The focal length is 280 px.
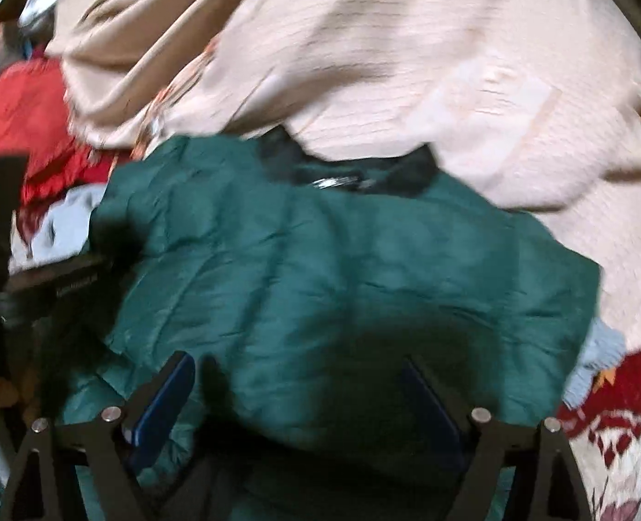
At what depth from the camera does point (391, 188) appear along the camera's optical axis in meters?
0.218

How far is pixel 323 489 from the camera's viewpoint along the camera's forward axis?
0.353 feet

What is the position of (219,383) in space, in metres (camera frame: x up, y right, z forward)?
(-0.060, -0.049, 0.123)

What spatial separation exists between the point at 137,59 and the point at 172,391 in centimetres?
49.1

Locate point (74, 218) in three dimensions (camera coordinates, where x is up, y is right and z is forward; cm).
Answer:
(6.3, -32.3, 26.6)

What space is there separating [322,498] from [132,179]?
0.980 ft

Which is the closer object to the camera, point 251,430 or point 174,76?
point 251,430

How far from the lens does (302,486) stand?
0.357 feet

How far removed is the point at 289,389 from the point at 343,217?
10.3cm

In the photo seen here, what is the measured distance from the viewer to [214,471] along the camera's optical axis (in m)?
0.107

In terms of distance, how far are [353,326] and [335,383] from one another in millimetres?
30

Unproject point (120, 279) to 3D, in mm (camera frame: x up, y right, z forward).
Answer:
(-12, -145, 168)

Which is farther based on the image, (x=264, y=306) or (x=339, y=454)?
(x=264, y=306)

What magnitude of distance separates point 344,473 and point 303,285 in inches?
4.08

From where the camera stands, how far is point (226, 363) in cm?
12.7

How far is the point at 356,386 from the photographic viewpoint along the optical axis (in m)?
0.125

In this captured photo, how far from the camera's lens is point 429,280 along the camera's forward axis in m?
0.148

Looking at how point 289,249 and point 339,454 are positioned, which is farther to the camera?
point 289,249

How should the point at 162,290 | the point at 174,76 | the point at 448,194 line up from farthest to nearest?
1. the point at 174,76
2. the point at 448,194
3. the point at 162,290

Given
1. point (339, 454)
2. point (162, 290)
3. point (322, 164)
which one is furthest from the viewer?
point (322, 164)

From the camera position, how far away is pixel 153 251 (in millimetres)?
179

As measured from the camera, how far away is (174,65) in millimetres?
288

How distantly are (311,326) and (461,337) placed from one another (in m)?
0.081
